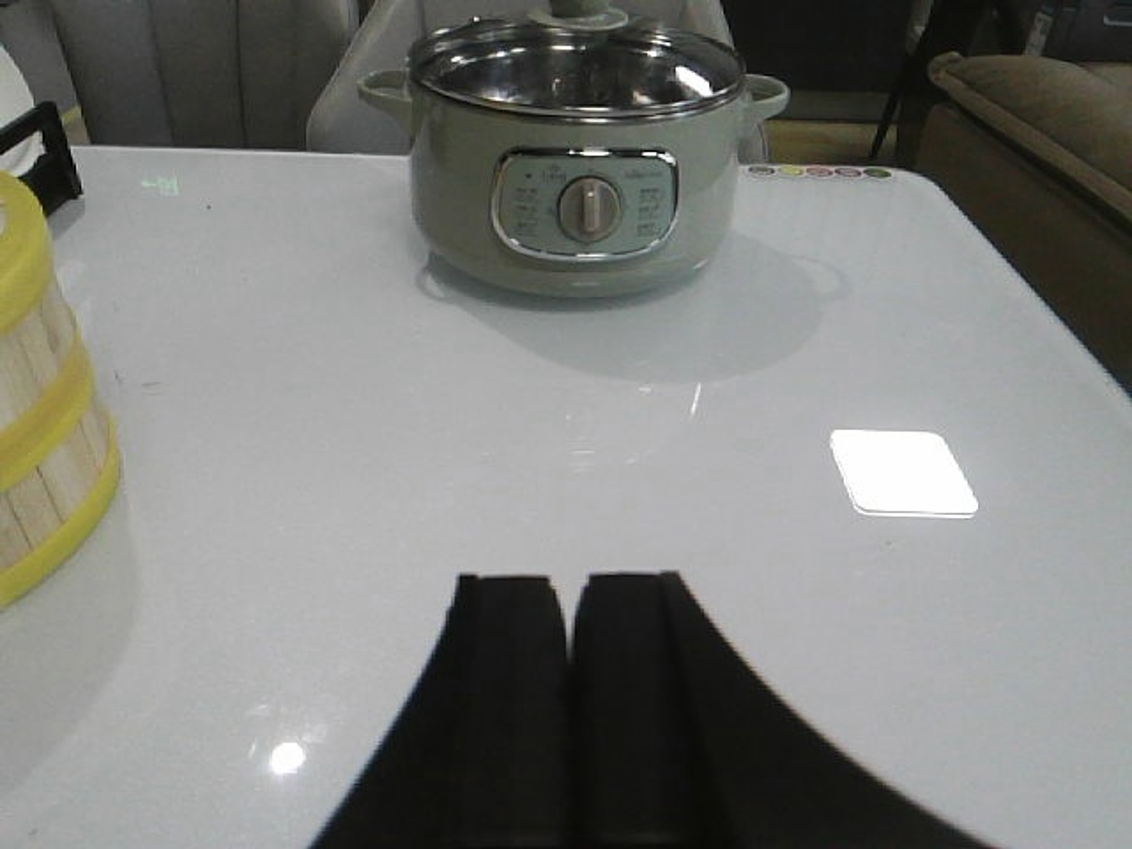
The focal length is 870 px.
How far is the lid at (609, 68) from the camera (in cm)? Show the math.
True span ≈ 22.9 cm
Edges: (411, 71), (743, 67)
Apparent span = √((743 − 411)² + (71 − 67)²) = 332 px
Depth = focal length × true span ÷ apparent span = 870 × 22.9 ÷ 332 = 60.0 cm
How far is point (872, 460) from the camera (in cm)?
48.8
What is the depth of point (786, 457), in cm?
48.5
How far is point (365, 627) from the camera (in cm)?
38.5
